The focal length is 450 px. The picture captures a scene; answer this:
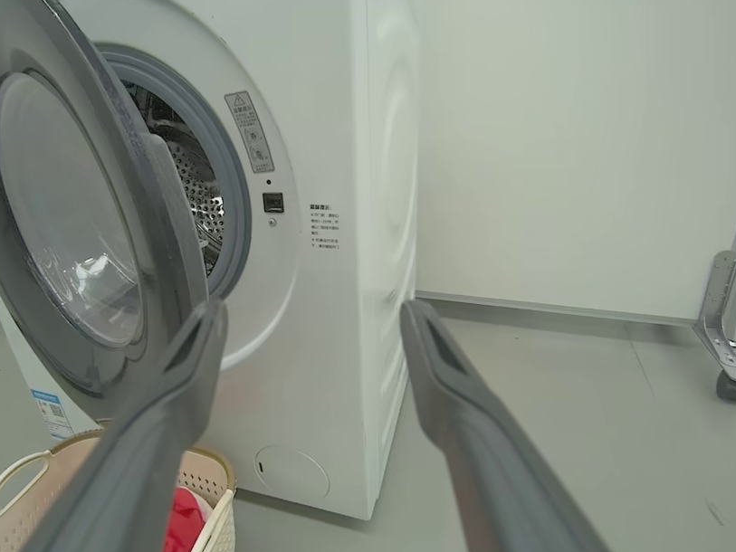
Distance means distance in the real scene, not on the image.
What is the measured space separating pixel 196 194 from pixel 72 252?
0.732 feet

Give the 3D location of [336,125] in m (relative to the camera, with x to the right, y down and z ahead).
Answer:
(-0.028, -0.127, 0.387)

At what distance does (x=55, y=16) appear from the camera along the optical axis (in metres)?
0.263

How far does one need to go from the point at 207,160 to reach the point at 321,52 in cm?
15.8

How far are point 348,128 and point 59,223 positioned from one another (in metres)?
0.408

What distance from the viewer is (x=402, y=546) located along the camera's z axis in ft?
1.907

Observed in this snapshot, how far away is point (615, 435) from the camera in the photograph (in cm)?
79.4

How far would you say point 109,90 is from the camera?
0.258m

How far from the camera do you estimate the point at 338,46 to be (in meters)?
0.363

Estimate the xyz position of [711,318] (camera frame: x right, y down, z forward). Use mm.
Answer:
(667, 87, 972)

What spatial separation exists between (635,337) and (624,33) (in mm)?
621

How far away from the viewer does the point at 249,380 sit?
1.716ft

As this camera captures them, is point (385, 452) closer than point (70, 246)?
No

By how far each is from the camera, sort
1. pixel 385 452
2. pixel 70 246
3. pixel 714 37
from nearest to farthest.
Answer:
1. pixel 70 246
2. pixel 385 452
3. pixel 714 37

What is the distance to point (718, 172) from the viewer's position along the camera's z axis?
86.3cm

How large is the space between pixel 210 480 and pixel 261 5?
20.52 inches

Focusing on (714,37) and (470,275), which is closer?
(714,37)

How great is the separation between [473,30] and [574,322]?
2.255 ft

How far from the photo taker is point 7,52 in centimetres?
34.9

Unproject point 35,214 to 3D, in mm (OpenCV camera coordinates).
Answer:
(-426, -82, 521)

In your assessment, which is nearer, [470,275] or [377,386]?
[377,386]

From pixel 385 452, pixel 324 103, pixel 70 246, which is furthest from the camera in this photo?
pixel 385 452

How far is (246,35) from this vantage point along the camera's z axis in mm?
369
